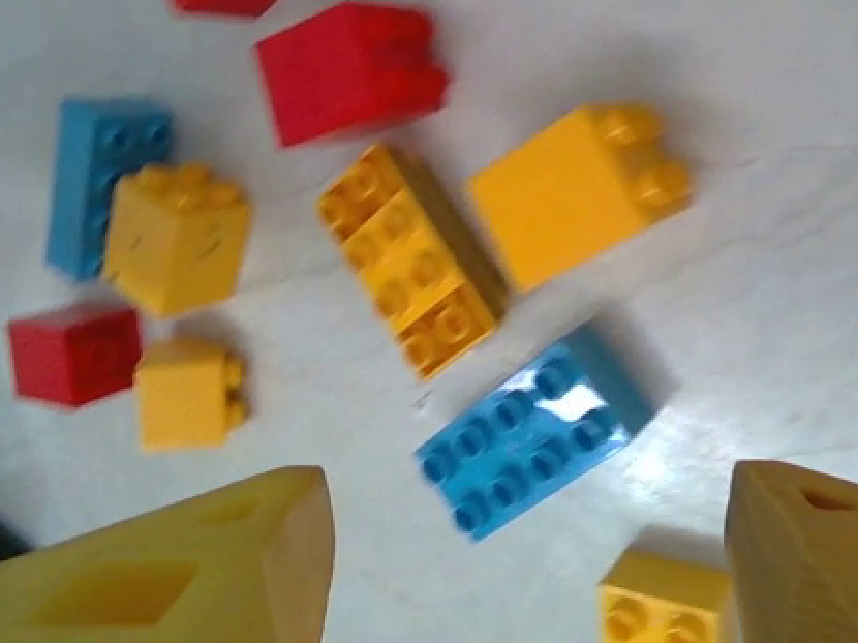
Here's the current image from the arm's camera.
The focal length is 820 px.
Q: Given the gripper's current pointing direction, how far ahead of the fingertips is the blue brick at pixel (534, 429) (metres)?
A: 0.100 m.
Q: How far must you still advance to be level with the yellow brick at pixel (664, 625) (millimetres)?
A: 69 mm.
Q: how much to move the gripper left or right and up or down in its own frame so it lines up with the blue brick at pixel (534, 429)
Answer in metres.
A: Right 0.004 m, then down 0.077 m.
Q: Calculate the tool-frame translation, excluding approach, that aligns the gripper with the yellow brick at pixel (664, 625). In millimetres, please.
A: Right 37 mm, then down 115 mm.
